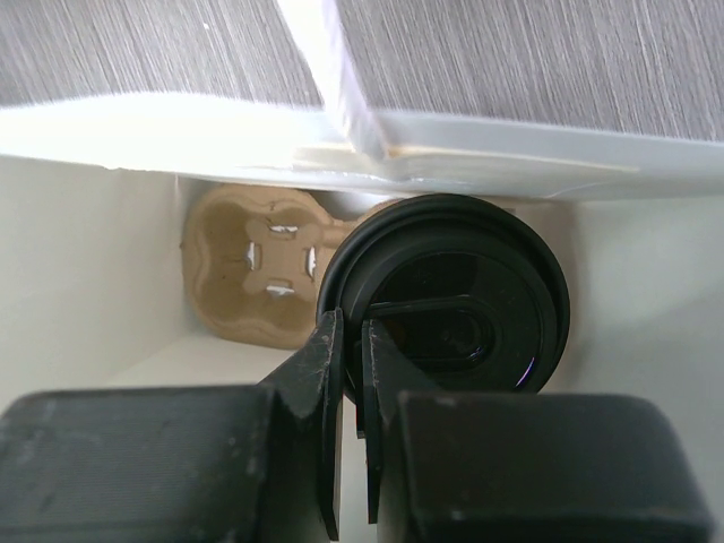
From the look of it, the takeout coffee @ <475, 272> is 140mm from the camera.
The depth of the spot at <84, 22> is 324mm.
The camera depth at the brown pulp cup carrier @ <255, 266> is 333mm.
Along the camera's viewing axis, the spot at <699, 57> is 277mm out.
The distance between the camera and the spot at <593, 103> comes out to 289mm.
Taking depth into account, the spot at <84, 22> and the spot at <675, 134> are 423mm apart.
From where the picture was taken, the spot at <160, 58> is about 321mm away.
